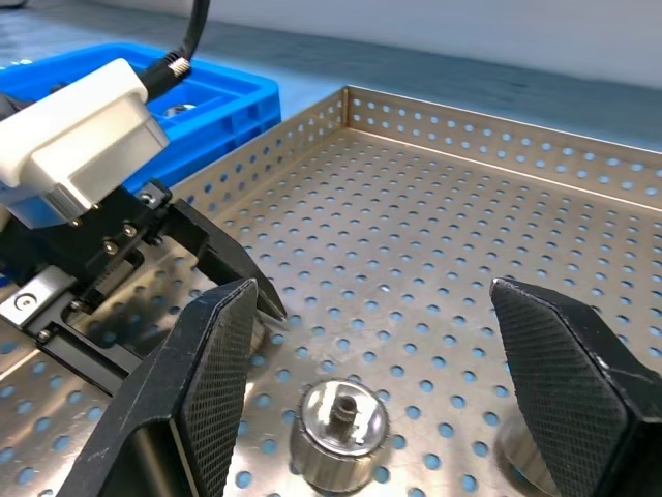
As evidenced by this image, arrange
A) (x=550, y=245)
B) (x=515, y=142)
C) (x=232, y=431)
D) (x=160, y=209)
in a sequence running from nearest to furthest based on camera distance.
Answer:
1. (x=232, y=431)
2. (x=160, y=209)
3. (x=550, y=245)
4. (x=515, y=142)

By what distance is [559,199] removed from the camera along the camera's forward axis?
292mm

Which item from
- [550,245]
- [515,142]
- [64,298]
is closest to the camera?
[64,298]

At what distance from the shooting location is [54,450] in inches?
6.48

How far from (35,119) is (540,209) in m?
0.286

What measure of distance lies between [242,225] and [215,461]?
0.220m

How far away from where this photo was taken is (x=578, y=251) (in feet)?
0.817

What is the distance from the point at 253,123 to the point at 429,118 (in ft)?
0.496

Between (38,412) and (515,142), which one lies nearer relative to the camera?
(38,412)

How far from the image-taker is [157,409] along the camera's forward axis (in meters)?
0.059

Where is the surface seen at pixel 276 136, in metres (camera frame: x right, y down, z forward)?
(-0.036, -0.087, 0.316)

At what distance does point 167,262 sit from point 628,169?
0.326 meters

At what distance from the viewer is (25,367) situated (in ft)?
0.635

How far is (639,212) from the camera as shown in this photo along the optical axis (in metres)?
0.277

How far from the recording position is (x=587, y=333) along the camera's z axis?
0.070 meters

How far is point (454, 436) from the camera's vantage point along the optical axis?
16.9 centimetres

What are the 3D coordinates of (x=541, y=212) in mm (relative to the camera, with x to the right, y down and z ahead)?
(150, -24, 280)

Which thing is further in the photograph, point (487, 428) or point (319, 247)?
point (319, 247)

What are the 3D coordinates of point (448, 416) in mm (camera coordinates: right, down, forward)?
(54, 73, 175)

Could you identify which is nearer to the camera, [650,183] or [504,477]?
[504,477]

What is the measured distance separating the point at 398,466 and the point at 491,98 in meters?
0.403

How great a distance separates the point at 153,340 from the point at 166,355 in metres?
0.156

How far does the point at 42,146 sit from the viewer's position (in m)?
0.105
